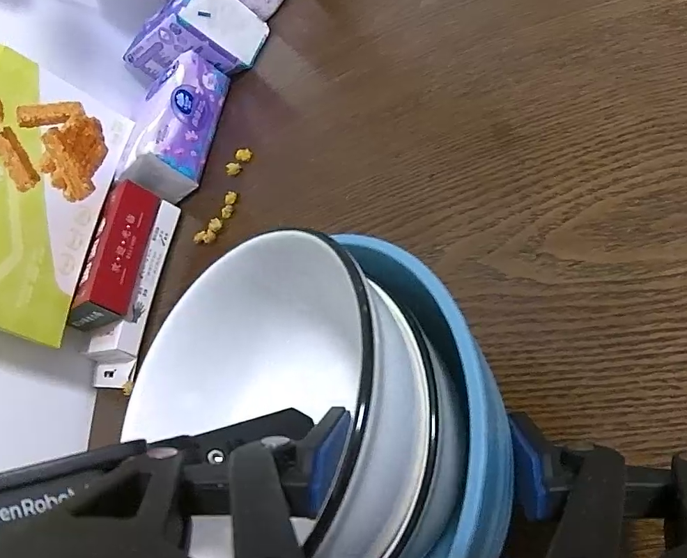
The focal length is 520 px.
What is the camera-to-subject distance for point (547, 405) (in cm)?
17.5

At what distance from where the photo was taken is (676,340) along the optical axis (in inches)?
5.93

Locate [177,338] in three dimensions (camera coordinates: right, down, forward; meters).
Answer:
(-0.061, 0.021, 0.183)

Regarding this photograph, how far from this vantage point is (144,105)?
46.6cm

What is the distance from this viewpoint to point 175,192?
449mm

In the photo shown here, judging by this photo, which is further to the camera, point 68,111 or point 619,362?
point 68,111

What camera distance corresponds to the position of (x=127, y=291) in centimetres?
39.5

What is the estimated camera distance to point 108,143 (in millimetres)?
434

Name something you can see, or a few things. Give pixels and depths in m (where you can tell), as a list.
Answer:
- blue bowl (475, 376)
- white black-rimmed bowl (259, 341): 0.186 m

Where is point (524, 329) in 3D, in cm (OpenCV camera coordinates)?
(7.0, 2.0, 19.4)

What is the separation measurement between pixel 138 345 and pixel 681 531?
0.41 meters

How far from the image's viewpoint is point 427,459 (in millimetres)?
111

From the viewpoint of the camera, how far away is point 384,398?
114 millimetres

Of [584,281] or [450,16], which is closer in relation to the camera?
[584,281]

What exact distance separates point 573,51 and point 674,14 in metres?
0.06

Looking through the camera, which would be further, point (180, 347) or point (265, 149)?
point (265, 149)

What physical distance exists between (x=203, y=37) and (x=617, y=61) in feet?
1.29

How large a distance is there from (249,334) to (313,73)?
286mm
